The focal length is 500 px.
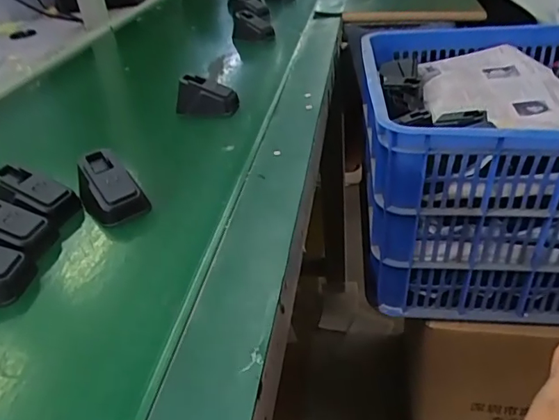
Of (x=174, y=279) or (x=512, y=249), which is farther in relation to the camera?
(x=512, y=249)

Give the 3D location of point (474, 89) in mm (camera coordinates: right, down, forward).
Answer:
(305, -189, 782)

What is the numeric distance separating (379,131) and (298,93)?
10.7 cm

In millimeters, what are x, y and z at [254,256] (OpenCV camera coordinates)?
(-18, 33, 352)

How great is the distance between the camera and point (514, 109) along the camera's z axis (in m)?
0.73

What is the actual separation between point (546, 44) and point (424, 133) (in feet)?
1.49

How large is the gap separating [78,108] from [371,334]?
2.798ft

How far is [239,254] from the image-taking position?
354mm

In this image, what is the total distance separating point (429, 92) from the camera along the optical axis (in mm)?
826

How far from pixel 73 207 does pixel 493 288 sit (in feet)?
1.81

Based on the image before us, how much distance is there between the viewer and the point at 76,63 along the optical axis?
40.42 inches

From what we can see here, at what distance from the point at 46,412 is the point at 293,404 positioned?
825 mm

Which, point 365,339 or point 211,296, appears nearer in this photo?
point 211,296

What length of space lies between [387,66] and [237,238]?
57.2 cm

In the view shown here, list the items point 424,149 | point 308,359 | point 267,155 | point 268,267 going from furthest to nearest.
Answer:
point 308,359 → point 424,149 → point 267,155 → point 268,267

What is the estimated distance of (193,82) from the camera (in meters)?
0.57

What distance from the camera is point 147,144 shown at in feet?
4.03

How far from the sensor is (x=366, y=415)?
1020 mm

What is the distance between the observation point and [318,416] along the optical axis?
3.333ft

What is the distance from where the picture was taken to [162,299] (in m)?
0.33

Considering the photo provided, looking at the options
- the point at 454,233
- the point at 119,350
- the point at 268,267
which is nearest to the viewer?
the point at 119,350

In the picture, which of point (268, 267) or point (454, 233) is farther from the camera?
point (454, 233)

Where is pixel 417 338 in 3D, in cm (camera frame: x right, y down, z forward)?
(32.1, 30.0, 116.3)
